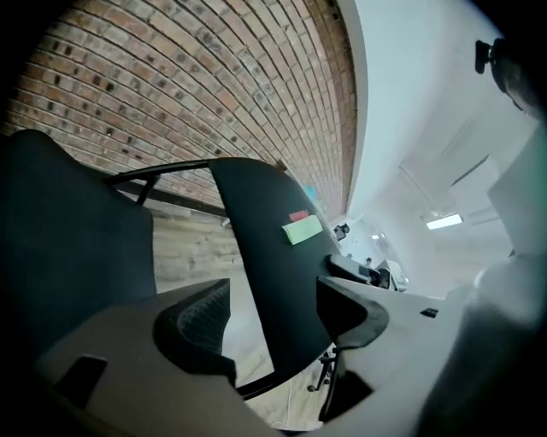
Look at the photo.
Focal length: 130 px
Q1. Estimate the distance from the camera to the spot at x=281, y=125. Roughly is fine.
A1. 0.65 m.

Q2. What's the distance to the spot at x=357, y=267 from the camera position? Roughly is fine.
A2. 0.19 m.

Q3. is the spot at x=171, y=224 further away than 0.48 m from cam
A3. Yep.

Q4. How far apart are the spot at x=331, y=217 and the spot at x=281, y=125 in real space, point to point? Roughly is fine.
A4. 3.06 m.

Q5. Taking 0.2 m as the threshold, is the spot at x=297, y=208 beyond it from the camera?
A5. Yep.

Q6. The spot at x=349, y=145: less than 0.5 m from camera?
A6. Nope.

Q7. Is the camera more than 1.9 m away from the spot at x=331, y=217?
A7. Yep.

